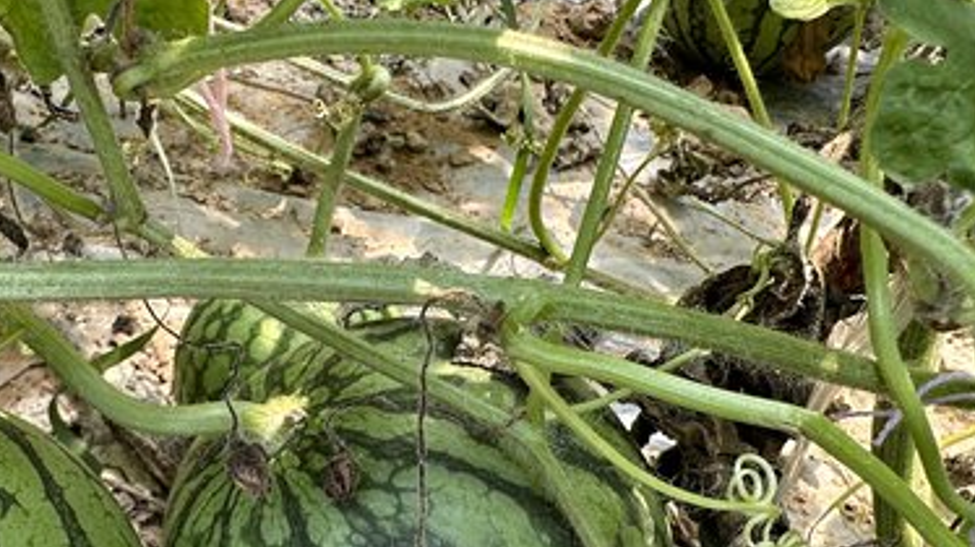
1. What width must the gripper clear to close on the watermelon stem at (144, 412)?
0.9 centimeters.
2. So how long's the watermelon stem at (144, 412)?
9.9 centimeters.
3. Find the distance between the watermelon stem at (144, 412) and the plant stem at (718, 131).
20.9 centimeters.
4. Estimate the camera's range to the plant stem at (718, 131).
53.7 centimeters.
